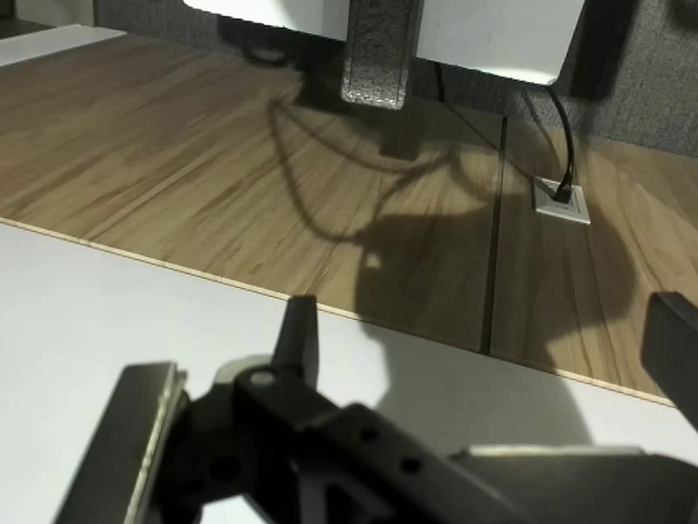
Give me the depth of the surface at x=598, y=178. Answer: 1.096 m.
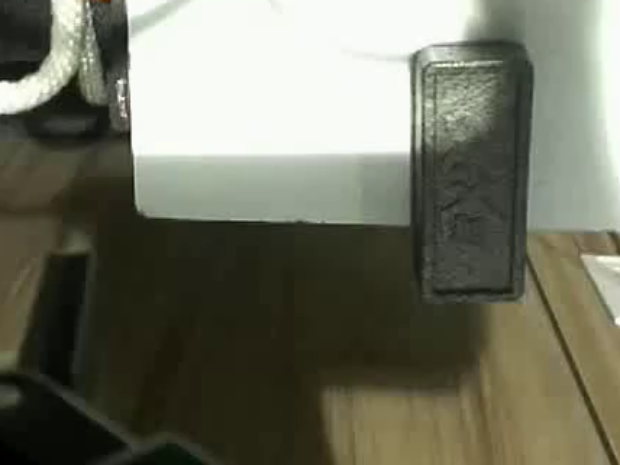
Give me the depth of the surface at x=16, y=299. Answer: 1.073 m.
